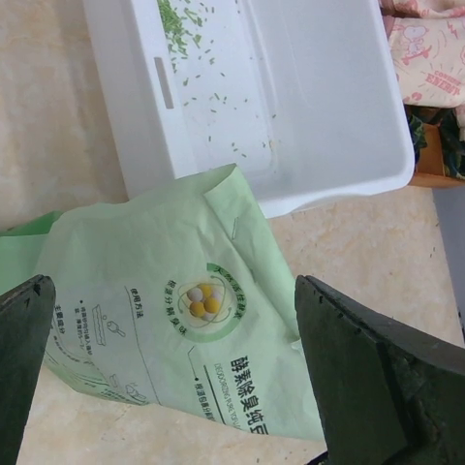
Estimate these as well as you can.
> Project the fingertip-to-bag at (182,320) vector onto the approach axis: how long is it? Give it in cm. Just the number.
3.2
> Where is the bag at (182,320) left-right relative to the gripper fingers, and how far? Give it in cm.
right 0.5
